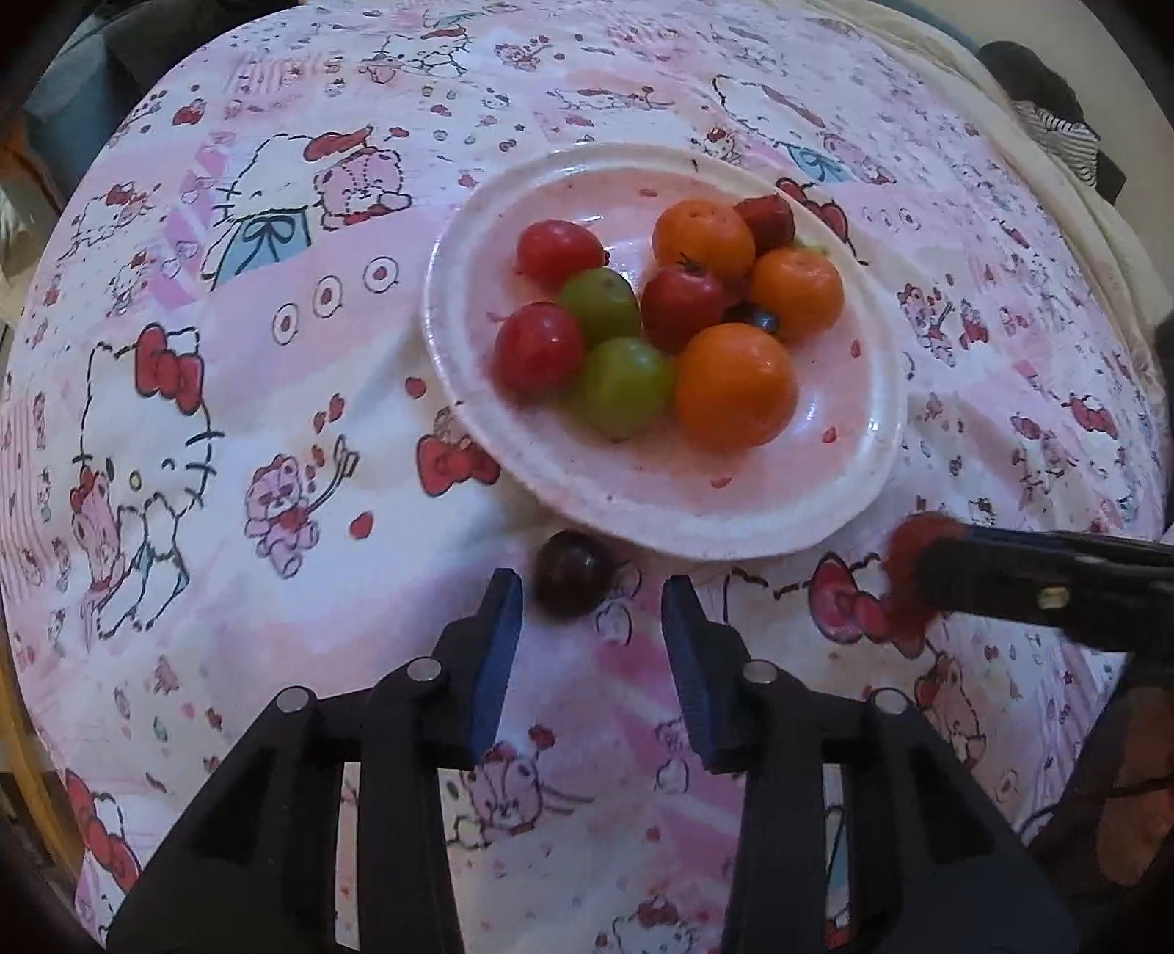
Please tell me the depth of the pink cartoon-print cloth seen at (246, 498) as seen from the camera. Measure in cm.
The depth is 12.4 cm.
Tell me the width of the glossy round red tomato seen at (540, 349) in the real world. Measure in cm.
I'd estimate 3.1 cm.
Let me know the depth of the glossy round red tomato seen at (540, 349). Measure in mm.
134 mm from the camera.
